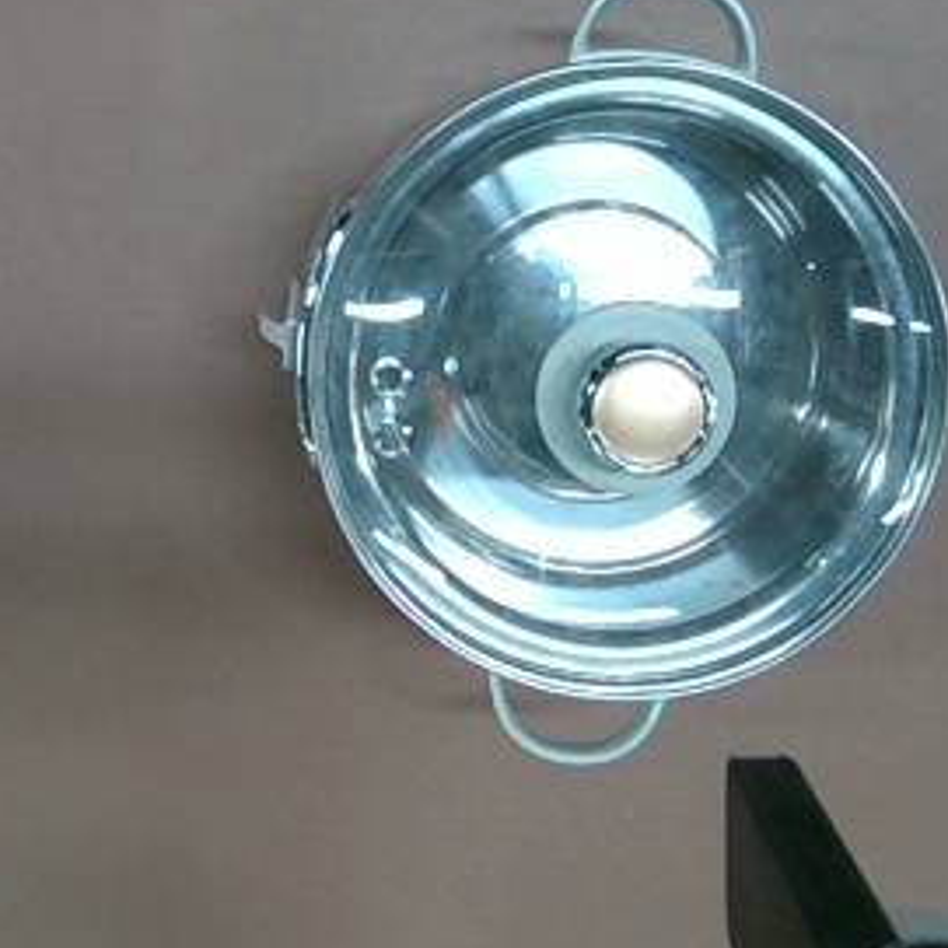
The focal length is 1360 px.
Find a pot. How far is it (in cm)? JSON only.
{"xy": [620, 365], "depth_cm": 44.8}
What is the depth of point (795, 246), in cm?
55.2
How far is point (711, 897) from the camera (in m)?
0.649
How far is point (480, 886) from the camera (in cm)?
65.1
